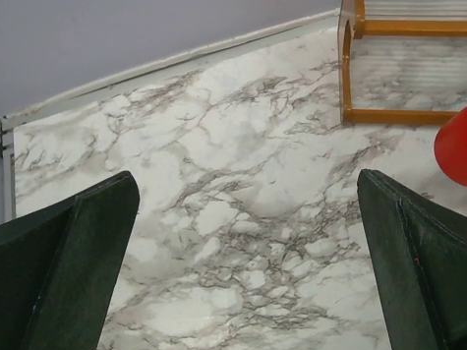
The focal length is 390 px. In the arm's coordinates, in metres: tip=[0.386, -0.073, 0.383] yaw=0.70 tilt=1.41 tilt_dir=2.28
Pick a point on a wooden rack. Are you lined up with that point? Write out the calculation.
Wooden rack: at (355, 25)
Spot straight below the gripper: (279, 302)
Offset right in the picture ≈ 0.101 m
Offset up in the picture ≈ 0.273 m
Picture right, in the arm's axes = (cos(yaw), sin(yaw)) = (cos(0.70), sin(0.70)) = (0.765, 0.644)
Picture up, in the arm's axes = (-sin(yaw), cos(yaw)) = (-0.644, 0.765)
Move = offset right × picture right + offset up × picture up = 0.101 × (0.765, 0.644) + 0.273 × (-0.644, 0.765) = (-0.099, 0.274) m
Goal = tip + move = (0.386, -0.073) + (-0.099, 0.274) = (0.287, 0.201) m
Distance to move = √((-0.099)² + 0.274²) = 0.291 m
Lined up (within 0.02 m)? 0.291 ≥ 0.02, so no
